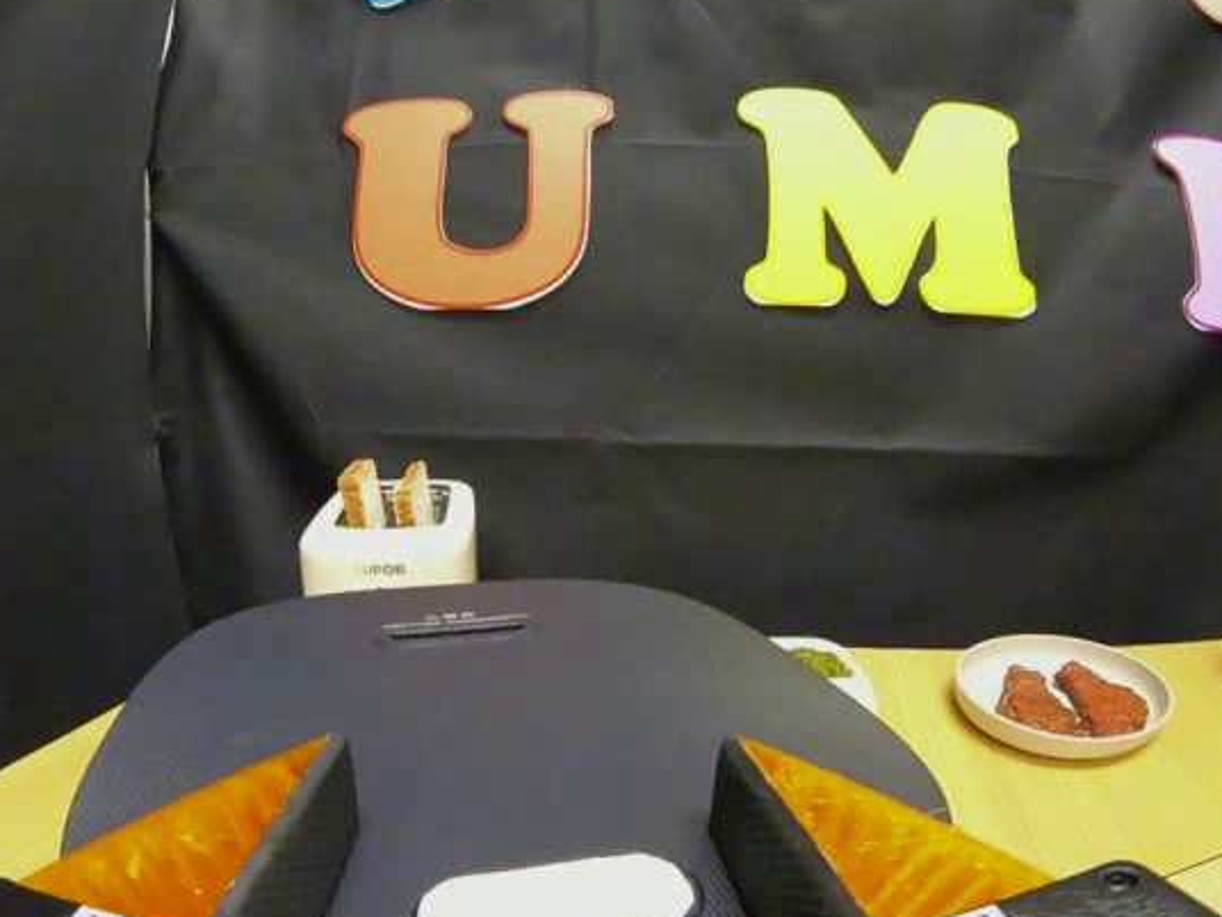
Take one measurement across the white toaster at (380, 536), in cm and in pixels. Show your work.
True size: about 12.5 cm
Opposite edges: (299, 543), (476, 529)
Apparent size = sqrt((476 - 299)^2 + (543 - 529)^2) = 178 px
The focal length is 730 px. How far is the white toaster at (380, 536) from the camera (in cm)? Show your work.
Distance = focal length * true size / apparent size = 730 * 12.5 / 178 = 51.3 cm
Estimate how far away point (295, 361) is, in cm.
80.6
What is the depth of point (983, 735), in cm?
45.5
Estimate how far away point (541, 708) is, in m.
0.18
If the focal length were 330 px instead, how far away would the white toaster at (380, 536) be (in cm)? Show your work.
Distance = focal length * true size / apparent size = 330 * 12.5 / 178 = 23.2 cm
